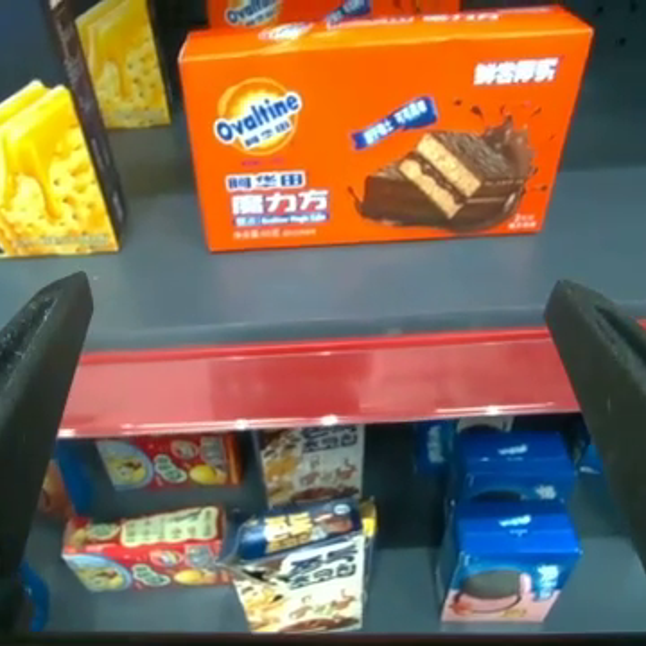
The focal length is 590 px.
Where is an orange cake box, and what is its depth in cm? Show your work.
Pixel: (377, 126)
Edge pixels: (190, 142), (570, 117)
Span in the image = √((570 − 190)² + (142 − 117)²) = 381 px
Physical span ≈ 16.8 cm
Distance = focal length × physical span ÷ span in the image = 590 × 16.8 ÷ 381 = 26.0 cm
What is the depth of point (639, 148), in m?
0.359
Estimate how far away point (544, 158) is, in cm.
27.0
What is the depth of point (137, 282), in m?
0.292
